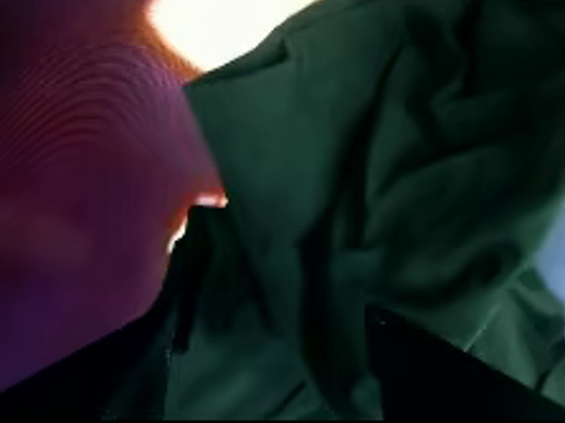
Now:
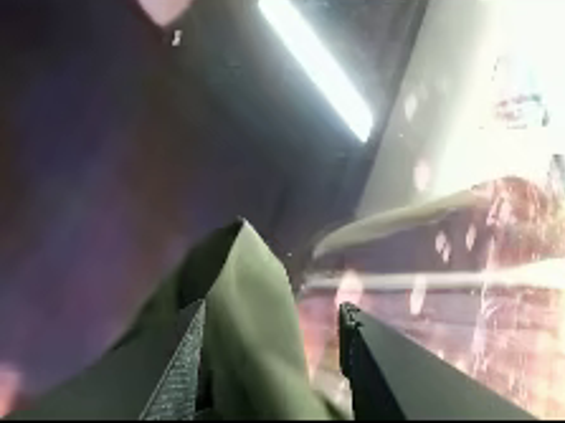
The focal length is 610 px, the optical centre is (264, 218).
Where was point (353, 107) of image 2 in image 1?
out of view
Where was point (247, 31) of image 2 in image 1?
out of view
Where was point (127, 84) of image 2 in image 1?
out of view
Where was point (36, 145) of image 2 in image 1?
out of view
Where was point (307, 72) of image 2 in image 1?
out of view
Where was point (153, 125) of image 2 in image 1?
out of view
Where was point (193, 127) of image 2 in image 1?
out of view
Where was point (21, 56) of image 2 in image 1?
out of view
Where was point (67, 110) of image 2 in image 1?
out of view
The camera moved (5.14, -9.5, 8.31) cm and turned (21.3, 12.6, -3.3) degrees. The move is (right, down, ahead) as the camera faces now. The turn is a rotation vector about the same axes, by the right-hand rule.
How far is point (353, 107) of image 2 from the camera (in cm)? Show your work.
In image 1: out of view, so can't triangulate
Depth by eye ≈ 39.1 cm
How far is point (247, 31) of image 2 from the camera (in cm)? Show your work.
In image 1: out of view, so can't triangulate
Depth by eye ≈ 31.1 cm
